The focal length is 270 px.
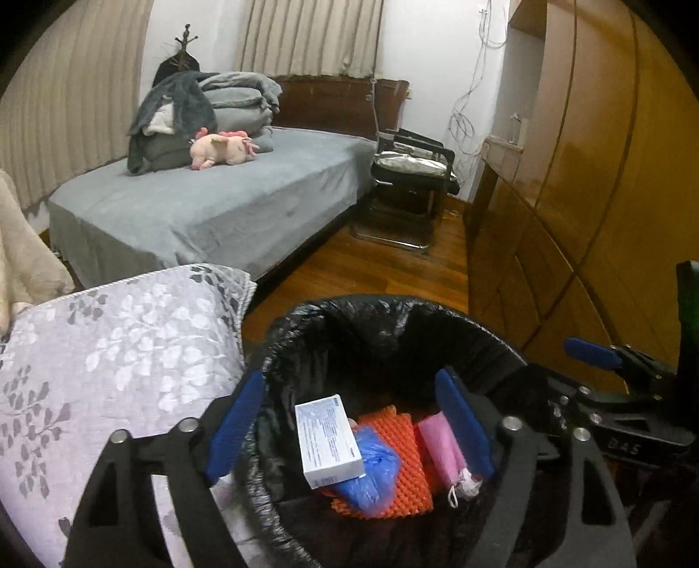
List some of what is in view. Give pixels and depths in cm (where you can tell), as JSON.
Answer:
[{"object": "grey cover", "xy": [219, 210], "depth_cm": 64.2}, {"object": "white box", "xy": [328, 441], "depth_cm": 23.6}, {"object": "chair", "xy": [411, 171], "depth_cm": 123.6}, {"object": "pink plush toy", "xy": [223, 151], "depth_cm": 93.0}, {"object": "trash bin", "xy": [481, 332], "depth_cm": 31.0}, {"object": "wooden wardrobe", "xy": [590, 175]}]

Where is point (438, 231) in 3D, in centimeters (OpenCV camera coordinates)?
(63.3, -47.1, 179.6)

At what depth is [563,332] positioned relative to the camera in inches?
15.35

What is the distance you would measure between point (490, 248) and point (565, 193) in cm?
63.8

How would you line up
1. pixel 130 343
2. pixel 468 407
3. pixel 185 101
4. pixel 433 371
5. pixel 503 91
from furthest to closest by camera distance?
pixel 503 91 → pixel 185 101 → pixel 433 371 → pixel 130 343 → pixel 468 407

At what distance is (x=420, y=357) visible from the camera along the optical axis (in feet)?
1.07

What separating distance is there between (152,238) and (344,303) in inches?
20.66

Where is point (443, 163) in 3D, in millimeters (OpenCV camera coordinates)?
(513, -738, 1271)

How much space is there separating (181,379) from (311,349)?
5.38 inches

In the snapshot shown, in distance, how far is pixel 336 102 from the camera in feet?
6.04

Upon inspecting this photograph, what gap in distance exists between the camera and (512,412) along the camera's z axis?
26.8cm

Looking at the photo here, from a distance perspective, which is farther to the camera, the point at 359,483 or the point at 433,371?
the point at 433,371

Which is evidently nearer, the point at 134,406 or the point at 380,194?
the point at 134,406

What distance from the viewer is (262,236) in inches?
33.17

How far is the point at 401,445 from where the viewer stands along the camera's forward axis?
276 millimetres

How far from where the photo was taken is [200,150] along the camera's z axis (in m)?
0.89

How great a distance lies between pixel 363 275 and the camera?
4.124ft

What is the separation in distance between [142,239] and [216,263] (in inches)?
9.04
